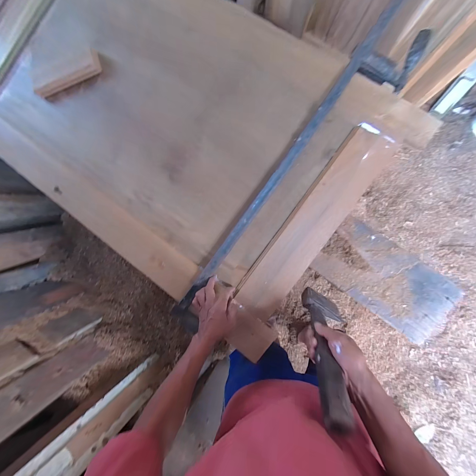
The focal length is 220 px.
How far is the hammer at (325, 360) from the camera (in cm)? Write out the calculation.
Edges: (314, 290), (341, 434)
Physical size parallel to the image plane ≈ 31.8 cm
Size in the image = √((341 - 314)² + (434 - 290)²) = 147 px
Depth = focal length · physical size / size in the image = 220 · 31.8 / 147 = 47.6 cm
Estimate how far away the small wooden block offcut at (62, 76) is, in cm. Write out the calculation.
Edges: (33, 88), (99, 57)
Physical size parallel to the image plane ≈ 23.7 cm
Size in the image = √((99 - 33)² + (88 - 57)²) = 73 px
Depth = focal length · physical size / size in the image = 220 · 23.7 / 73 = 71.4 cm
